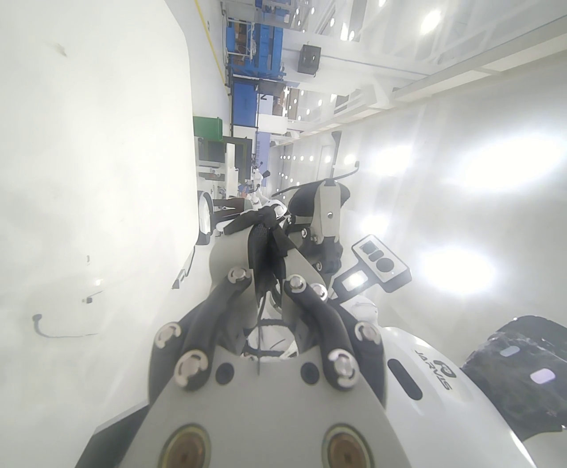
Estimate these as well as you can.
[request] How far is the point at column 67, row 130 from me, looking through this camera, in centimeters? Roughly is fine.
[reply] 20 cm
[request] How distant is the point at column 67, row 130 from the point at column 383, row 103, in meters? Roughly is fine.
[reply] 5.43 m
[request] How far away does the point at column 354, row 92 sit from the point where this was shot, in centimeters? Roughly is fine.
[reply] 474 cm
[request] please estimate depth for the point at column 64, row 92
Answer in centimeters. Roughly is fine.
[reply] 19 cm
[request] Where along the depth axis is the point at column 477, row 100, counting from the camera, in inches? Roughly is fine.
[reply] 118 in
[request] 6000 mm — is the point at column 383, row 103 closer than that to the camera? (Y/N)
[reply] Y
